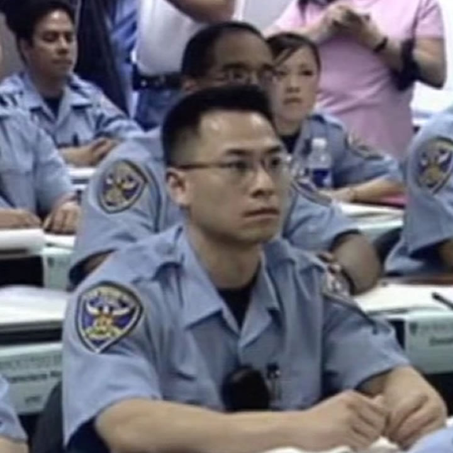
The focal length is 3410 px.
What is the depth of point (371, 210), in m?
9.258
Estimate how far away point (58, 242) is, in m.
8.516
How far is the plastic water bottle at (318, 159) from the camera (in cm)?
997.7
